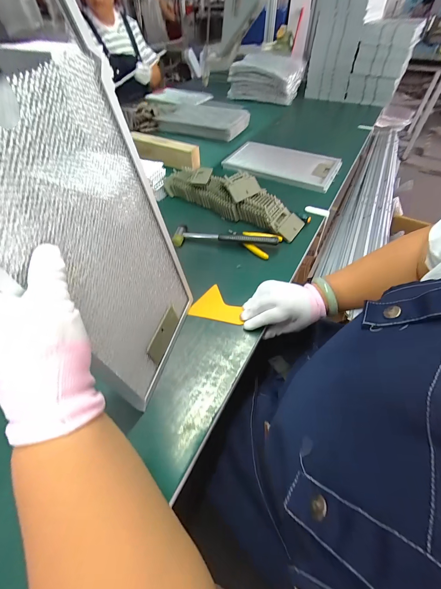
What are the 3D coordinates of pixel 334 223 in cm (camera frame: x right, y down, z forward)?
(37.8, -23.4, 82.8)

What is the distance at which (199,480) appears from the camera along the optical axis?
1.291 ft

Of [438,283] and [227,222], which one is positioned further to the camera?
[227,222]

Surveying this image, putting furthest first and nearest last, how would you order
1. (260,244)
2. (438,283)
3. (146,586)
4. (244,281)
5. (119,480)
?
(244,281) → (260,244) → (438,283) → (119,480) → (146,586)

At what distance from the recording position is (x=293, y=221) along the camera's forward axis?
0.594 meters

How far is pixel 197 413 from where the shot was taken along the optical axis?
348mm

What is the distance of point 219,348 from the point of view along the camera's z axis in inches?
16.19

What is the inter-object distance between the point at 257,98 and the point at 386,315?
1.378m

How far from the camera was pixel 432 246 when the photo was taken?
279 mm

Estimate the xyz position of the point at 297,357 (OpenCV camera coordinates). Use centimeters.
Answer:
(13.5, 11.0, 44.0)

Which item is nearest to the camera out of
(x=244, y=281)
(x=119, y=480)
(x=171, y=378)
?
(x=119, y=480)

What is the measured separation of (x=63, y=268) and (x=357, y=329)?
0.273 m

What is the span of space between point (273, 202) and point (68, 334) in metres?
0.540

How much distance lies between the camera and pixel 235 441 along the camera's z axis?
1.309 feet

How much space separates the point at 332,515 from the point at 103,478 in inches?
6.18

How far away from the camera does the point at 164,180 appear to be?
686mm

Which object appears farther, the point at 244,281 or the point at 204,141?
the point at 204,141

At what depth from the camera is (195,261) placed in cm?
60.7

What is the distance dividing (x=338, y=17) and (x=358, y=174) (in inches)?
23.00

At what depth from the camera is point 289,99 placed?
1194mm

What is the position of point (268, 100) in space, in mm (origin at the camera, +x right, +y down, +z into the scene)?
(235, -960, 1234)

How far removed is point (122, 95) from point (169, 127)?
876mm

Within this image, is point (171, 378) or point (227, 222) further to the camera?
point (227, 222)
